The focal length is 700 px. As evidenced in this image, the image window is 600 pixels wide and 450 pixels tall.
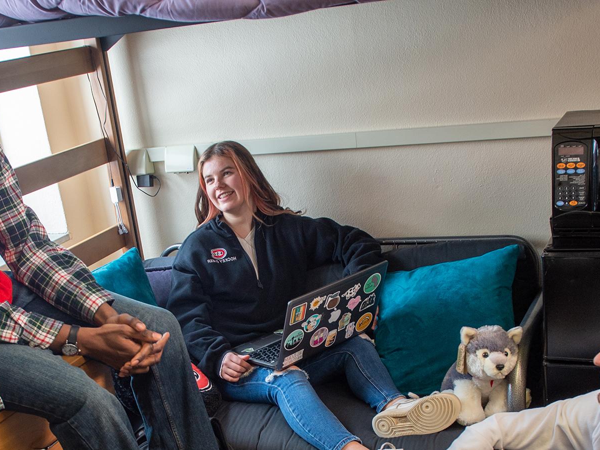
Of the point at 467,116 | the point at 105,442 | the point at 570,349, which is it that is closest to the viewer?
the point at 105,442

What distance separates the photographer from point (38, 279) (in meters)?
1.74

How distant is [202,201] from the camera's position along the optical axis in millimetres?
2585

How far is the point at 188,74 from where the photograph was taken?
2772 millimetres

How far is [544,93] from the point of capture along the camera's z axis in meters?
2.36

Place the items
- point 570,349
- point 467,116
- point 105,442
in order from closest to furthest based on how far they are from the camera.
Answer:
point 105,442
point 570,349
point 467,116

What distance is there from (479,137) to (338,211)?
2.00 feet

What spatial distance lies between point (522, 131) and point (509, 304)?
1.94 ft

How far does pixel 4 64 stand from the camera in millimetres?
2300

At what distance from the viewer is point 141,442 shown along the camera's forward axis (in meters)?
2.01

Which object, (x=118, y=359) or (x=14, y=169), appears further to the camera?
(x=14, y=169)

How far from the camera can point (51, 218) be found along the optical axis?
301cm

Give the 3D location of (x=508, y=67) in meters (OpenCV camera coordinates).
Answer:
(0.70, -0.53, 2.37)

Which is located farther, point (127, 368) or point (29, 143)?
point (29, 143)

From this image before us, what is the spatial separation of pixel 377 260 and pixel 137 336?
1.00 metres

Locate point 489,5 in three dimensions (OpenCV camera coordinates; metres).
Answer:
(0.63, -0.73, 2.34)

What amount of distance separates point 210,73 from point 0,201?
1.20 meters

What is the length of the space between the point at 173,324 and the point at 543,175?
1390 millimetres

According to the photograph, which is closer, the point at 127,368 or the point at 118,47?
the point at 127,368

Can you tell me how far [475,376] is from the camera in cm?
202

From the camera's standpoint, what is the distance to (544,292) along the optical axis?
1974mm

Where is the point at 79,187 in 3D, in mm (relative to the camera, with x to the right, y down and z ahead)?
(-970, -164, 3036)

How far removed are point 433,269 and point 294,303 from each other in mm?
694
